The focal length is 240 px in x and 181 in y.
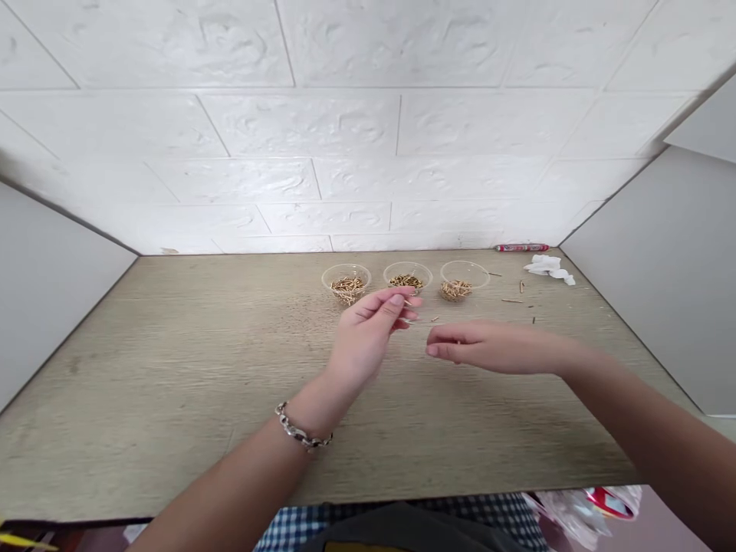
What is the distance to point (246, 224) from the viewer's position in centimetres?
39.9

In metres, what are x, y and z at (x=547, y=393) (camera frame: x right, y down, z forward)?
(0.206, 0.178, 0.271)

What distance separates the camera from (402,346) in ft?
1.04

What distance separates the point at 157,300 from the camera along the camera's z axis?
0.38 m

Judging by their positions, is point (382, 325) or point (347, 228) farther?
point (347, 228)

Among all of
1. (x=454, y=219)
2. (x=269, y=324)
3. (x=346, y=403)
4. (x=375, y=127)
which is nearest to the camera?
(x=346, y=403)

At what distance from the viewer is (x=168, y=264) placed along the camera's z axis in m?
0.45

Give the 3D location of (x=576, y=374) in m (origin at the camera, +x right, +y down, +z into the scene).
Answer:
(0.151, 0.094, 0.170)

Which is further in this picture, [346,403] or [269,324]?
[269,324]

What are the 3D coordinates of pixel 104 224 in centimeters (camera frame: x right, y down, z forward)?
(-42.0, -10.9, 40.3)

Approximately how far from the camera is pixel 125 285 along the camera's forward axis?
1.351 ft

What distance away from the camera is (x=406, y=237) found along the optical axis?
1.454ft

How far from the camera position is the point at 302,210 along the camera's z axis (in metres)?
0.38

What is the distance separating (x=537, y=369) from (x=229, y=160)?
0.42m

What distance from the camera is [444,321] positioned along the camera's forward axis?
0.34 meters

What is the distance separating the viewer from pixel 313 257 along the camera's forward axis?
460 mm

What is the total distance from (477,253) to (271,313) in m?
0.39

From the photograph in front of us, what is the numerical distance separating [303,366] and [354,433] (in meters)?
0.11

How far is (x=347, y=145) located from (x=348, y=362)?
1.004 ft

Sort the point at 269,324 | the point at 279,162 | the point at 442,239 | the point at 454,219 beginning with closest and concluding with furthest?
1. the point at 279,162
2. the point at 269,324
3. the point at 454,219
4. the point at 442,239

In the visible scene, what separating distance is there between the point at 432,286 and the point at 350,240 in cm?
18.1

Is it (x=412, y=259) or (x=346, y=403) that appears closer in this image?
(x=346, y=403)

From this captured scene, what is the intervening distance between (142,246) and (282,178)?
337mm
